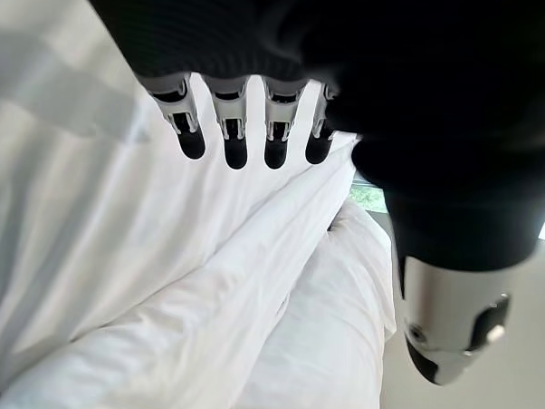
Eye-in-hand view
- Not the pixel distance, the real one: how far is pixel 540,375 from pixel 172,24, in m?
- 1.172 m
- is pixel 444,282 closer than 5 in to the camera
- Yes
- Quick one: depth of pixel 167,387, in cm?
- 28.3 cm
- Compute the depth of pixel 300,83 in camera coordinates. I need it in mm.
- 99 mm
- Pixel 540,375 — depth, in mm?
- 759 mm
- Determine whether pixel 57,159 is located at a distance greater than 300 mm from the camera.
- No
